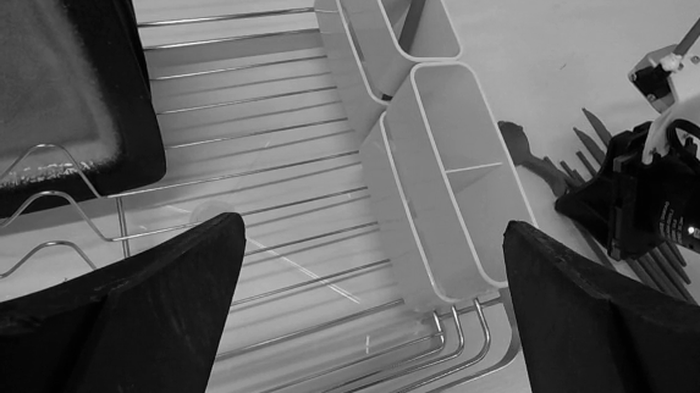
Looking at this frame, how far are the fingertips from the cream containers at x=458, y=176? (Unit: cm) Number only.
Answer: 12.4
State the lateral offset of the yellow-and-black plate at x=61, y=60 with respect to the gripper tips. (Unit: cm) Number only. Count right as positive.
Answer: -16.1
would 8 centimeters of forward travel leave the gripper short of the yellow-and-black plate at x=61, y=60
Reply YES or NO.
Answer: YES
